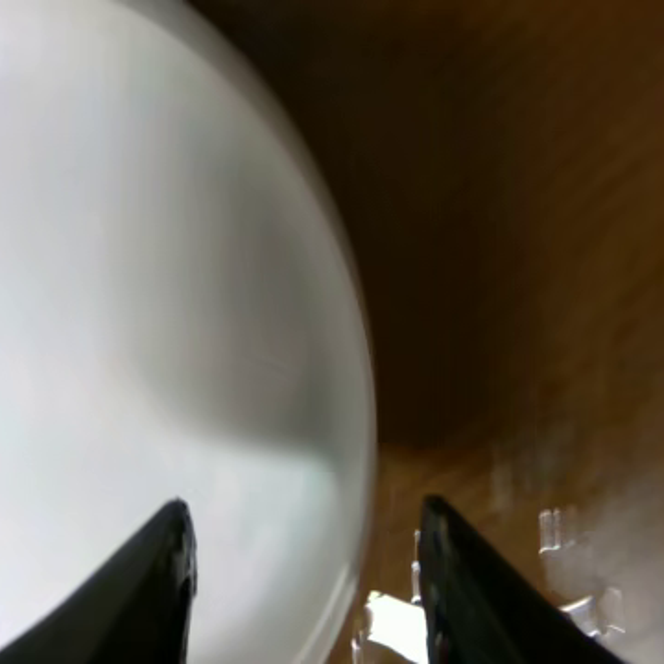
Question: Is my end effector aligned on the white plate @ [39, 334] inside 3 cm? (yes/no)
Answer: No

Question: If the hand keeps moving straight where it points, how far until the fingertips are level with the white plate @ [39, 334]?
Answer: 5.8 cm

